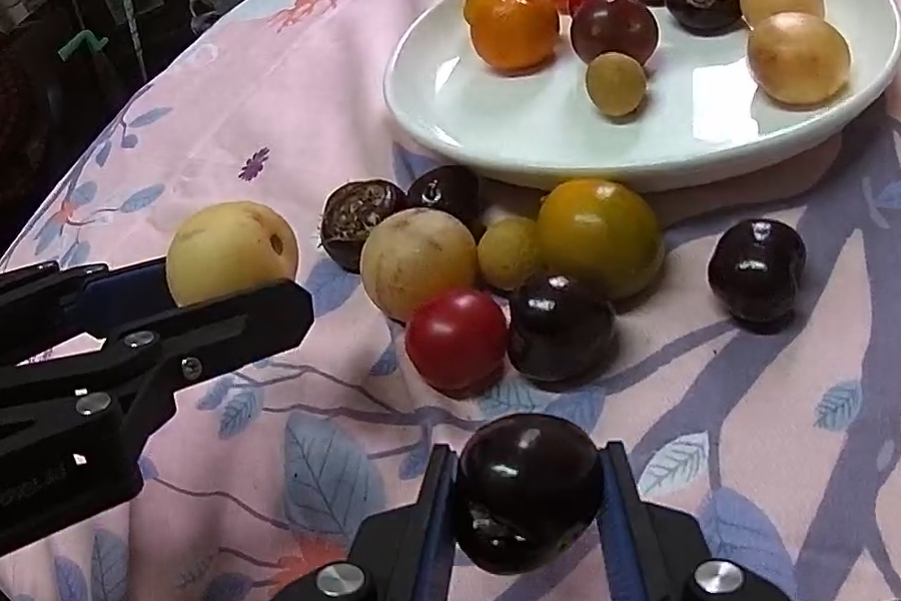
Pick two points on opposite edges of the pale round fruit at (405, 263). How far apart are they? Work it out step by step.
Physical size ≈ 4.1 cm
Edges: (363, 287), (467, 231)
Size in the image = sqrt((467 - 363)^2 + (287 - 231)^2) = 118 px
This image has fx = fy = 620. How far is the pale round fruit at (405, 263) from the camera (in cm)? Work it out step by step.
Distance from the camera = focal length * physical size / size in the image = 620 * 4.1 / 118 = 21.5 cm
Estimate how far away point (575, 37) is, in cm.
26.5
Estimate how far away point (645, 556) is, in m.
0.08
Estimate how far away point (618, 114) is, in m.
0.25
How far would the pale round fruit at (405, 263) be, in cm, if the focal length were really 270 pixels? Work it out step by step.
Distance from the camera = focal length * physical size / size in the image = 270 * 4.1 / 118 = 9.4 cm
